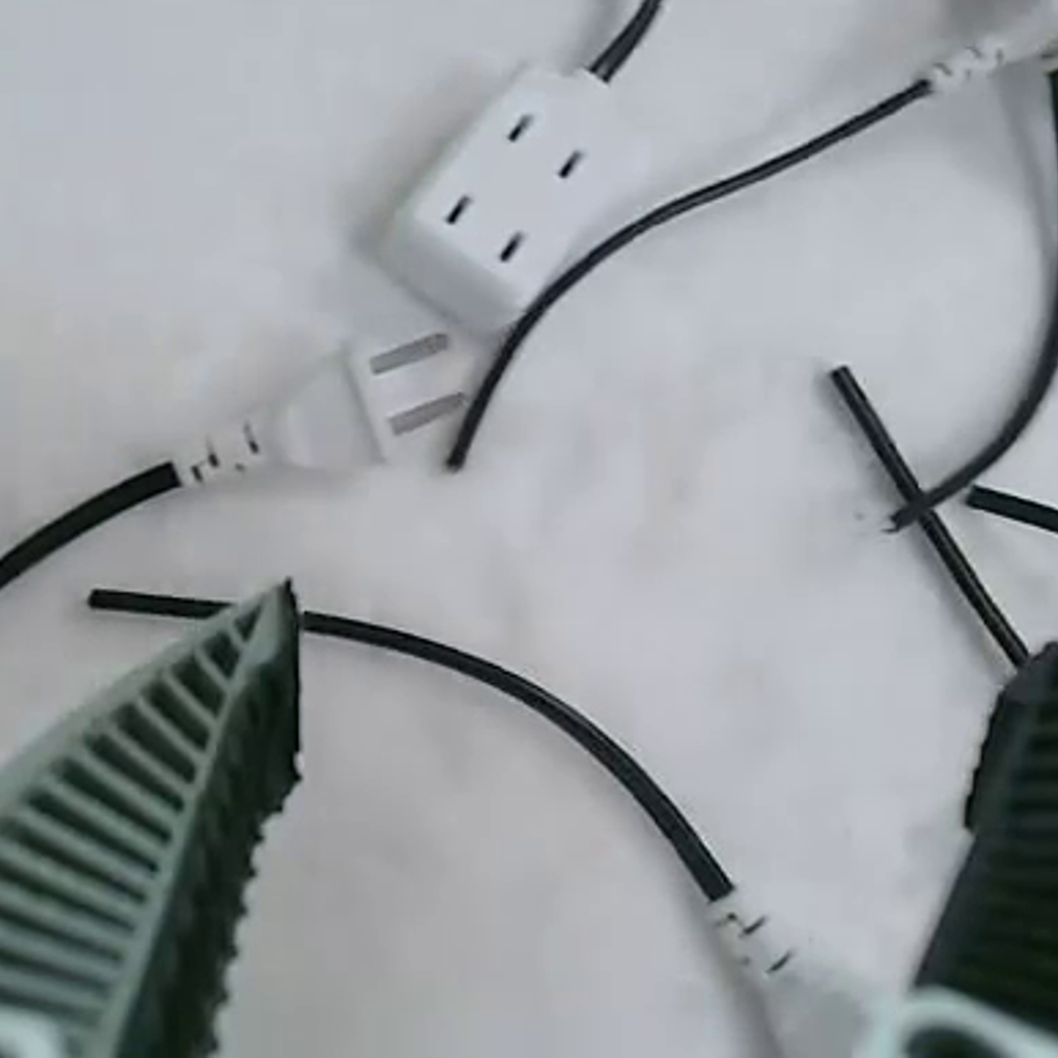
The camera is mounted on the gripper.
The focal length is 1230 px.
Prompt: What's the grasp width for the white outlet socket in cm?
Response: 3.1 cm

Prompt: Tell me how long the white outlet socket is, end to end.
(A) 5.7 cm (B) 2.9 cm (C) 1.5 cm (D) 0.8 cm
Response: (A) 5.7 cm

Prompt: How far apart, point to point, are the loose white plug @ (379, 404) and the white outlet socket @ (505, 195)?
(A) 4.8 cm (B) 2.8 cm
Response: (A) 4.8 cm

